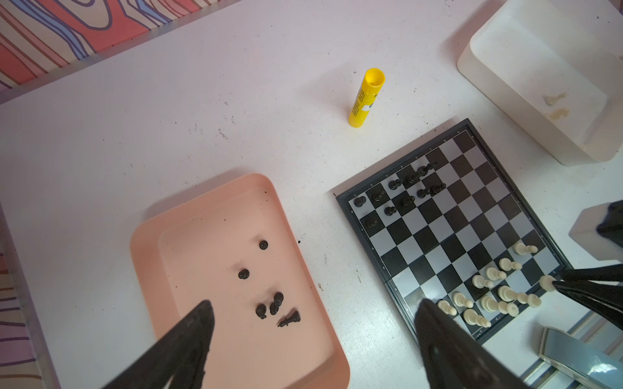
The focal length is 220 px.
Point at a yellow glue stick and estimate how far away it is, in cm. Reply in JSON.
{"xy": [373, 81], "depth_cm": 27.6}
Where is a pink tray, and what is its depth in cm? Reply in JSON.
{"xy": [193, 246], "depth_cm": 30.4}
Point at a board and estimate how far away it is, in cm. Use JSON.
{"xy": [446, 237], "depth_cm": 30.7}
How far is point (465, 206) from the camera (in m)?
0.318
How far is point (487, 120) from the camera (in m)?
0.373
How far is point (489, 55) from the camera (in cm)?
39.8
